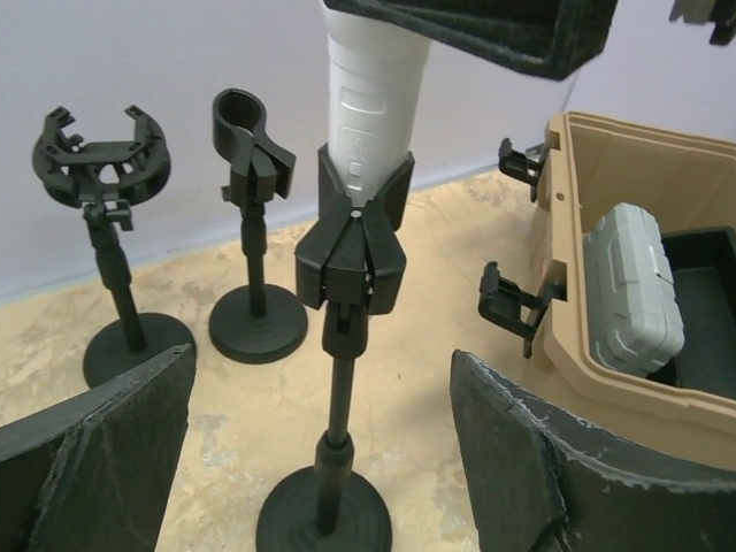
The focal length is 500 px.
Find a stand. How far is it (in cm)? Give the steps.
Pixel: (258, 316)
Edges: (257, 364), (262, 105)
Span in the image = sqrt((262 - 257)**2 + (364 - 105)**2) = 259 px
Actual span ~ 25.6 cm
Depth = focal length * actual span / span in the image = 500 * 25.6 / 259 = 49.4 cm
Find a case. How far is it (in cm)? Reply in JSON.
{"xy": [715, 184], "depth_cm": 61.8}
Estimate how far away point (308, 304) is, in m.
0.192
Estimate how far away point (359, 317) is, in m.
0.204
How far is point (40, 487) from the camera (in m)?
0.072
